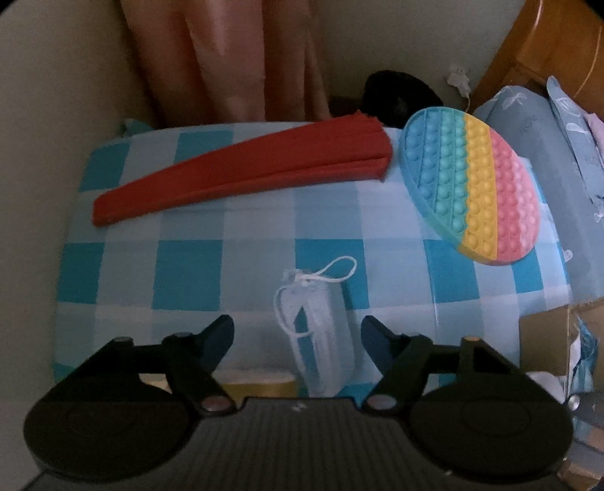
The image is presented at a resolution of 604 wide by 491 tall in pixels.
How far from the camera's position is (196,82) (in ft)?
1.072

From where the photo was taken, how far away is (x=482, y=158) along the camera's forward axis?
0.261 m

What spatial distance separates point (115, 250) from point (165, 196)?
0.214 feet

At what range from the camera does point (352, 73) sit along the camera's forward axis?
848mm

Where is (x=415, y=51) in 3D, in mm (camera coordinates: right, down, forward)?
(400, -700, 726)

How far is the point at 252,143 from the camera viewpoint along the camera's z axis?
0.744 ft

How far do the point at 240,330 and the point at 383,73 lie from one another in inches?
37.14

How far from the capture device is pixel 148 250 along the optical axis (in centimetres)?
20.9

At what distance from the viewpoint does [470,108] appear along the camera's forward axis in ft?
2.669

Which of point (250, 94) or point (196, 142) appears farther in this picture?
point (250, 94)

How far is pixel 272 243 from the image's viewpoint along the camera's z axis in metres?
0.220

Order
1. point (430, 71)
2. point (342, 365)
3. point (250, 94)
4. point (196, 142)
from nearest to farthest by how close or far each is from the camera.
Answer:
point (342, 365)
point (196, 142)
point (250, 94)
point (430, 71)

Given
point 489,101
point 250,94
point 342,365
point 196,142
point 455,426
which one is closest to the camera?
point 455,426

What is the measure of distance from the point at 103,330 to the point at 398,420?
22.6cm

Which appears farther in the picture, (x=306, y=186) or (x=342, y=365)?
(x=306, y=186)

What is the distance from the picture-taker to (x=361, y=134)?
0.763 ft

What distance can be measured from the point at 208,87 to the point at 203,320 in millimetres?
271

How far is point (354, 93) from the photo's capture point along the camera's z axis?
943mm

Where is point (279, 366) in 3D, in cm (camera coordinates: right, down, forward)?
(-1.4, 8.0, 19.0)

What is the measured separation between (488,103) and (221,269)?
983 millimetres

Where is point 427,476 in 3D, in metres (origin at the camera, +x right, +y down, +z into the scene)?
(0.023, 0.040, 0.035)

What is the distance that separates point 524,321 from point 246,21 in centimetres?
40.3

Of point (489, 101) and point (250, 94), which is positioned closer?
point (250, 94)
